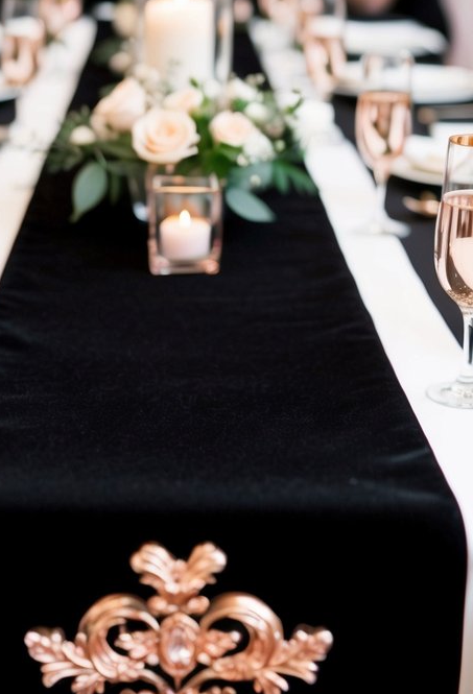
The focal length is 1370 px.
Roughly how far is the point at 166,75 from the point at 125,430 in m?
0.88

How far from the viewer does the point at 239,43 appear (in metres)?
3.03

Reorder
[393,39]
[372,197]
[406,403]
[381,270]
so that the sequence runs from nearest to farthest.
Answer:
[406,403]
[381,270]
[372,197]
[393,39]

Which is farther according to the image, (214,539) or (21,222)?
(21,222)

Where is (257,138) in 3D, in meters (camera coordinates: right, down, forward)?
(0.02, -0.24, 1.55)

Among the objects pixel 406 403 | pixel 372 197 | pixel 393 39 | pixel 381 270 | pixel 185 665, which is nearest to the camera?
pixel 185 665

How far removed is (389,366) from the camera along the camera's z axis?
1.20 meters

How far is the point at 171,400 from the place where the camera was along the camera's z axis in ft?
3.68

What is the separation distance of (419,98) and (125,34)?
2.26 feet

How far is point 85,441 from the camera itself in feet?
3.39

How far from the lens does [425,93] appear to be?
2470mm

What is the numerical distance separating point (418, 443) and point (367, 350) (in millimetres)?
206

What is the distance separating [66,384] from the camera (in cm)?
115

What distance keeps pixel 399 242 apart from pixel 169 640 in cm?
76

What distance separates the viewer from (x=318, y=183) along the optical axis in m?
1.88

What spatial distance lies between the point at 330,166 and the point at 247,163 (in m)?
0.44

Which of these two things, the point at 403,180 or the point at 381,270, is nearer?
the point at 381,270

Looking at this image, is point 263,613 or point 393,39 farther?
point 393,39

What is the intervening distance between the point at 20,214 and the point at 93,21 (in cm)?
193

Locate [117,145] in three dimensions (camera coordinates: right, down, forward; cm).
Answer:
(-14, -24, 158)

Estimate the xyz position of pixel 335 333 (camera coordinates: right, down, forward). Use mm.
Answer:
(93, -13, 1291)

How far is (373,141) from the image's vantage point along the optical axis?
62.6 inches

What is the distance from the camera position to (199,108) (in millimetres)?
1534
